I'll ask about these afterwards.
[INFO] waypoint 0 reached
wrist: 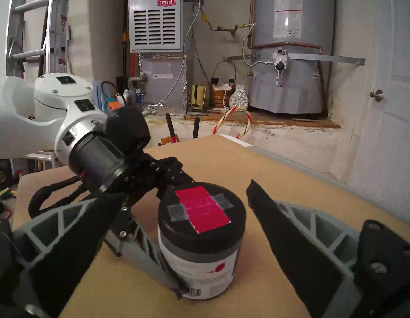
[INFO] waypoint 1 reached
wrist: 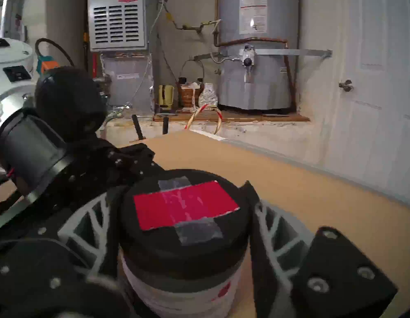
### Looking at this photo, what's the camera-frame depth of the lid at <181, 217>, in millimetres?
98

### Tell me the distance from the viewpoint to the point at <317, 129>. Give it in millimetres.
1401

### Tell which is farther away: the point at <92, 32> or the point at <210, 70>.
point at <210, 70>

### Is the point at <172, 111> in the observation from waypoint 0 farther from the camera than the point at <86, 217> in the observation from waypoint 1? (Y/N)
Y.

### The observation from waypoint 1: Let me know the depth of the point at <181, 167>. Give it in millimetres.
313

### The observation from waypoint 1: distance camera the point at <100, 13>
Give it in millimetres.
989

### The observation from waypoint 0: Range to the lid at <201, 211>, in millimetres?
156

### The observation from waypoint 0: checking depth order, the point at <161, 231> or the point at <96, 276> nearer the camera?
point at <161, 231>

